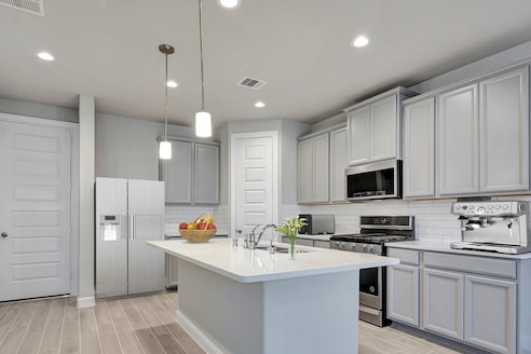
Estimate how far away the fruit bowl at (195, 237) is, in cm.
300.0
